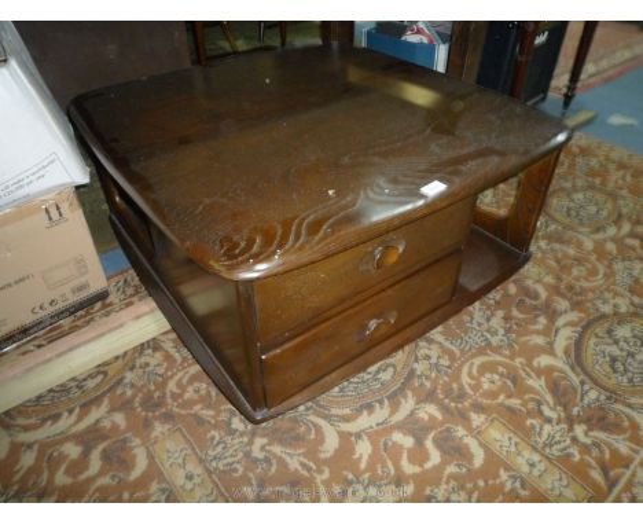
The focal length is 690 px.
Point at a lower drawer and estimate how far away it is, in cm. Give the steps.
Pixel: (357, 329)
Endpoints: (265, 385), (460, 261)
Size in the image = √((460 - 265)² + (385 - 261)²) = 231 px
Real size ≈ 43.4 cm
Distance = focal length × real size / size in the image = 690 × 43.4 / 231 = 129.6 cm
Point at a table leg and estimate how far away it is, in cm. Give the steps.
Pixel: (579, 62)
Endpoints: (563, 113), (591, 22)
Size in the image = √((591 - 563)² + (113 - 22)²) = 95 px
Real size ≈ 30.7 cm
Distance = focal length × real size / size in the image = 690 × 30.7 / 95 = 223.0 cm
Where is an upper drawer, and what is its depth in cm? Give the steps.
Pixel: (356, 274)
Endpoints: (257, 320), (471, 210)
Size in the image = √((471 - 257)² + (320 - 210)²) = 241 px
Real size ≈ 41.7 cm
Distance = focal length × real size / size in the image = 690 × 41.7 / 241 = 119.4 cm
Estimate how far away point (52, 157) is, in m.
1.315
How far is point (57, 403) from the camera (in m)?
1.410
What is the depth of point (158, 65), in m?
1.800
